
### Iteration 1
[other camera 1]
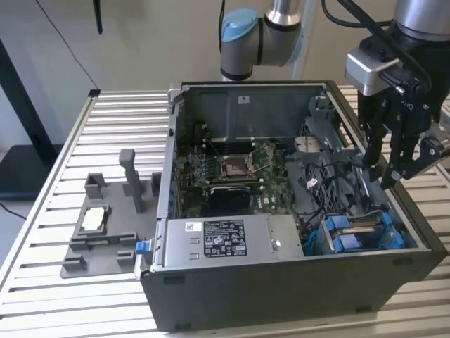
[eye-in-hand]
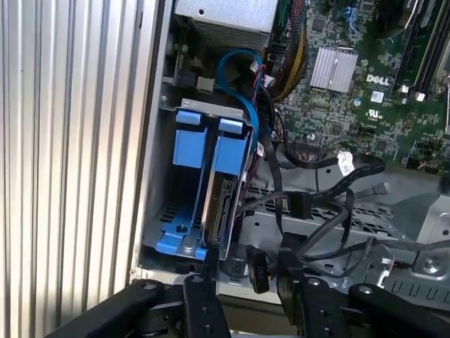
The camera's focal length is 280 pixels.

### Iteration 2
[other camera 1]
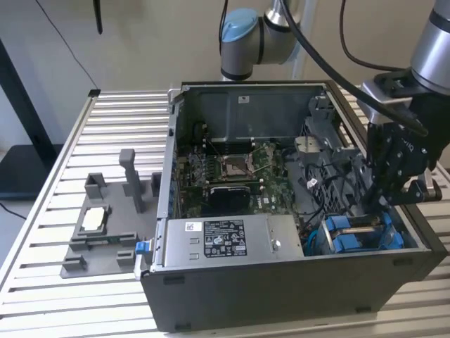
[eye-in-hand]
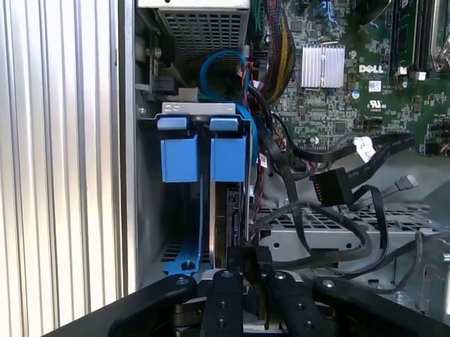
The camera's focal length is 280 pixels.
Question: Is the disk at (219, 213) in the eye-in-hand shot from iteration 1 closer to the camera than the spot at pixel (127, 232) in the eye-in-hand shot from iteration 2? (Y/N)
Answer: N

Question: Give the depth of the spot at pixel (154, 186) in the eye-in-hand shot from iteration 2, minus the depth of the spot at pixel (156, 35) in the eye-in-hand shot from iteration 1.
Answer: 3.3 cm

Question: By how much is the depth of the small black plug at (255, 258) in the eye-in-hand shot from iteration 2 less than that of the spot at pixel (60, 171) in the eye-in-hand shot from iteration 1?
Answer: 24.0 cm

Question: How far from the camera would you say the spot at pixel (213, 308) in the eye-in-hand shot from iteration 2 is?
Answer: about 8.7 cm

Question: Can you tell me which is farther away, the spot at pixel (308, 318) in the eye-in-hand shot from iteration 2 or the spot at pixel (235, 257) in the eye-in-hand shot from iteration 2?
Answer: the spot at pixel (235, 257) in the eye-in-hand shot from iteration 2

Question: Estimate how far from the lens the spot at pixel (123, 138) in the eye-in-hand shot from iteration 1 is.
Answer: about 36.5 cm

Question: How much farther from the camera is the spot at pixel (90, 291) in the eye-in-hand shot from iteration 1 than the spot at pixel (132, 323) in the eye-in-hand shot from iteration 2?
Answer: 33.8 cm

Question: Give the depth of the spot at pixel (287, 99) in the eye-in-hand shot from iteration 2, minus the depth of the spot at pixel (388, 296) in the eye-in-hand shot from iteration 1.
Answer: 19.7 cm

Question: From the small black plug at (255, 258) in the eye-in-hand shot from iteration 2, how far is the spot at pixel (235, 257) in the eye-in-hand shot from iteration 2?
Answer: about 1.1 cm

